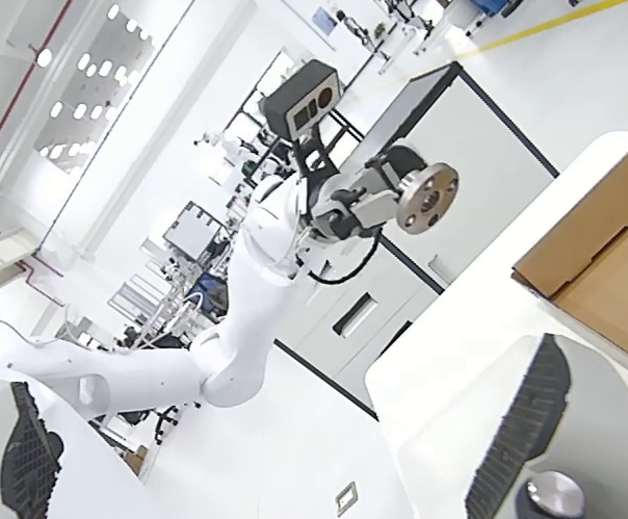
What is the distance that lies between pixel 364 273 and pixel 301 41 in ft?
18.369

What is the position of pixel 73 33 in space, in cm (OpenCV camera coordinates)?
(-272.1, -248.8, 592.8)

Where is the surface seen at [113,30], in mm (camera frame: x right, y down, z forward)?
(-2309, -2558, 6063)

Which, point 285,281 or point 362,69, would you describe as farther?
point 362,69

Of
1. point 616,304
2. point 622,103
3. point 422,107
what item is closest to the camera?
point 616,304

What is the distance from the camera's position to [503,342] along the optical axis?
27.84 inches

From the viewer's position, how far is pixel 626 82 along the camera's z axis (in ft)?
8.137

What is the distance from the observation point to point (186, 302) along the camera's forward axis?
4.138 m

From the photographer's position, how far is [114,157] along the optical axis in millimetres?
6071

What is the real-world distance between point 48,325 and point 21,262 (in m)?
0.809

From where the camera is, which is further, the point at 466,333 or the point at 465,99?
the point at 465,99

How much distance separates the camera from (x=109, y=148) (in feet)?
19.874

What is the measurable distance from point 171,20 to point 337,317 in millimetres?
5959

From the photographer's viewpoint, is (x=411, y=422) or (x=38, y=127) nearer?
(x=411, y=422)

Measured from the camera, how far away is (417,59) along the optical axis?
5.574 m

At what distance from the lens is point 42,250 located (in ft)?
19.804

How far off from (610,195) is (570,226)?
0.061 meters

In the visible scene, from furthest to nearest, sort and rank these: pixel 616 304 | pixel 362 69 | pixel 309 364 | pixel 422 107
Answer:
pixel 362 69, pixel 309 364, pixel 422 107, pixel 616 304

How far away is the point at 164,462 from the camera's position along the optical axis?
4355 mm

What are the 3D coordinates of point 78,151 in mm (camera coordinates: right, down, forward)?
(-2839, -1259, 6123)

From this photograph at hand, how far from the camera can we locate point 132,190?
6.126m

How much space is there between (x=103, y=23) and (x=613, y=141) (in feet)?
21.081

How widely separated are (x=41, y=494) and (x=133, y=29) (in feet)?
22.447
